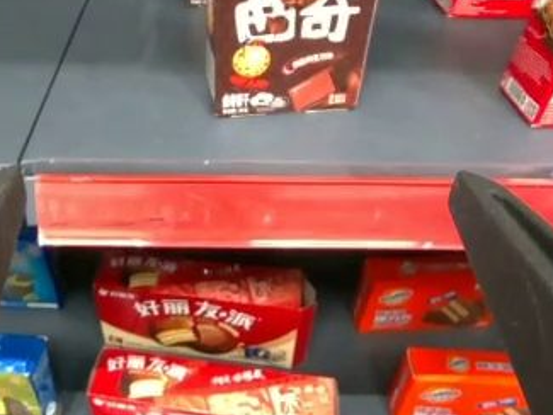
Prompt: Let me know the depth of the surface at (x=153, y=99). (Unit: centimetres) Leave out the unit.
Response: 34.2

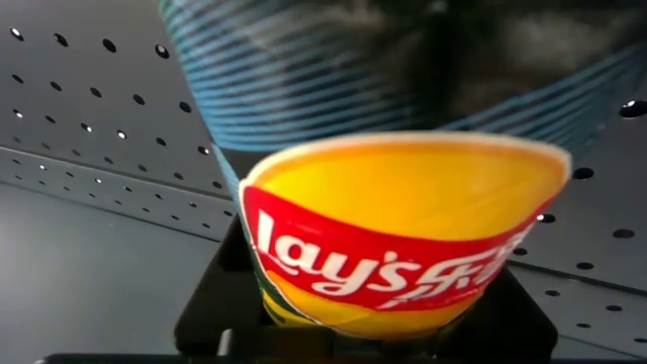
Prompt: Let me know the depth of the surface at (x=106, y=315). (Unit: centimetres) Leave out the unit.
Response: 21.7

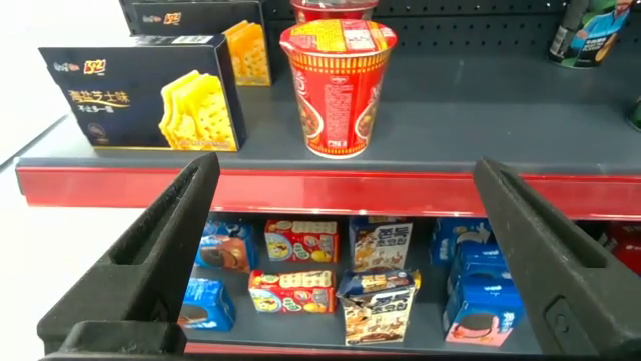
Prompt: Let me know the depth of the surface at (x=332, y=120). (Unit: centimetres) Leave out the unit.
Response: 26.2

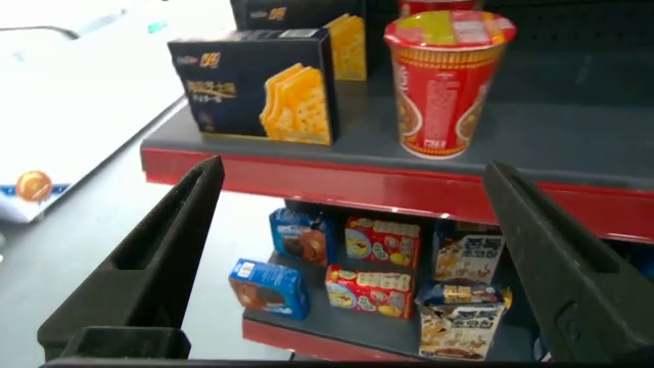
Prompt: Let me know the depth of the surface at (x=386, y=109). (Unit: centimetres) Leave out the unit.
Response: 34.2

